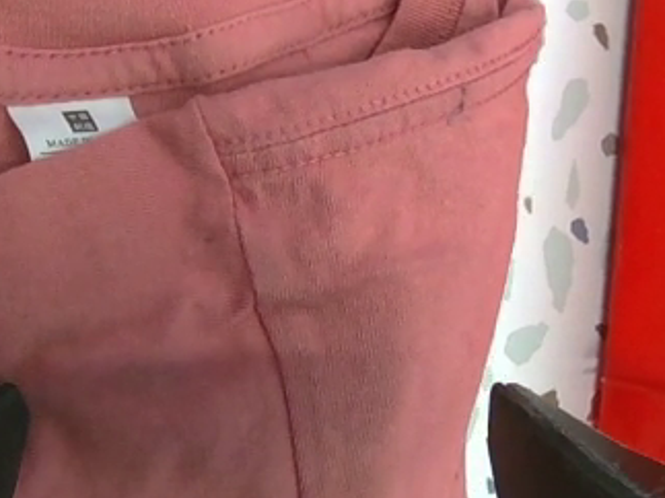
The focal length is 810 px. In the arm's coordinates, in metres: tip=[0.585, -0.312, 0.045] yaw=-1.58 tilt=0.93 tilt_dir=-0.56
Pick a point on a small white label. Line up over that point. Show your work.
Small white label: at (56, 126)
Going straight down, the gripper lands at: (210, 382)
Offset right in the image ≈ -0.026 m
Offset up in the image ≈ 0.050 m
Image right, in the arm's axes = (cos(yaw), sin(yaw)) = (cos(-1.58), sin(-1.58)) = (-0.009, -1.000)
Image up, in the arm's axes = (-sin(yaw), cos(yaw)) = (1.000, -0.009)
Move = offset right × image right + offset up × image up = -0.026 × (-0.009, -1.000) + 0.050 × (1.000, -0.009) = (0.050, 0.026) m
New position = tip + move = (0.585, -0.312) + (0.050, 0.026) = (0.635, -0.286) m
Length of the move = √(0.050² + 0.026²) = 0.056 m
Already lined up (within 0.02 m)? 0.056 ≥ 0.02, so no
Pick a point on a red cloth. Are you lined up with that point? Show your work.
Red cloth: at (237, 295)
Going straight down, the gripper lands at: (210, 382)
Offset right in the image ≈ 0.006 m
Offset up in the image ≈ 0.017 m
Image right, in the arm's axes = (cos(yaw), sin(yaw)) = (cos(-1.58), sin(-1.58)) = (-0.009, -1.000)
Image up, in the arm's axes = (-sin(yaw), cos(yaw)) = (1.000, -0.009)
Move = offset right × image right + offset up × image up = 0.006 × (-0.009, -1.000) + 0.017 × (1.000, -0.009) = (0.017, -0.006) m
New position = tip + move = (0.585, -0.312) + (0.017, -0.006) = (0.602, -0.318) m
Length of the move = √(0.017² + (-0.006)²) = 0.018 m
Lined up (within 0.02 m)? 0.018 < 0.02, so yes
